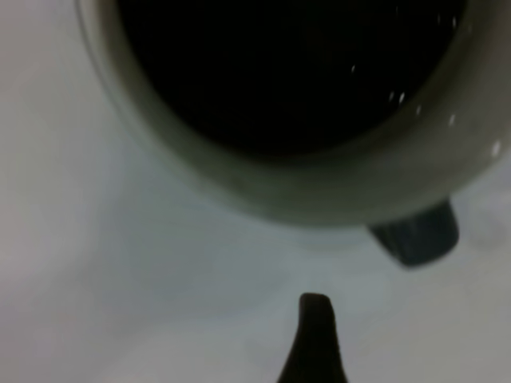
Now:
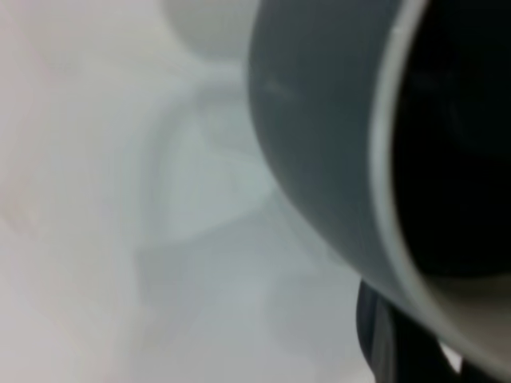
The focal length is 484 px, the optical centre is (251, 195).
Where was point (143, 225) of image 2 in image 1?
out of view
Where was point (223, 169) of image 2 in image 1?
out of view
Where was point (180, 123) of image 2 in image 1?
out of view
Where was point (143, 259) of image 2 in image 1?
out of view
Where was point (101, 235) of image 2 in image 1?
out of view
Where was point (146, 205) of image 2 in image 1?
out of view
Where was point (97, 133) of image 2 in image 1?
out of view
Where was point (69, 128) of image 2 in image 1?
out of view
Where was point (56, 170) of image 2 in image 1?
out of view
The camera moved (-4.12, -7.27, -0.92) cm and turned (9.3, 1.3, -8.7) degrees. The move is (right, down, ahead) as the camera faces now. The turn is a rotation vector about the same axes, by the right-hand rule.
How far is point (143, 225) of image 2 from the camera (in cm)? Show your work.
Same point in image 1: out of view, so can't triangulate
Depth ~ 17.0 cm
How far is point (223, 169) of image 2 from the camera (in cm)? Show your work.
Same point in image 1: out of view, so can't triangulate
Depth ~ 16.8 cm
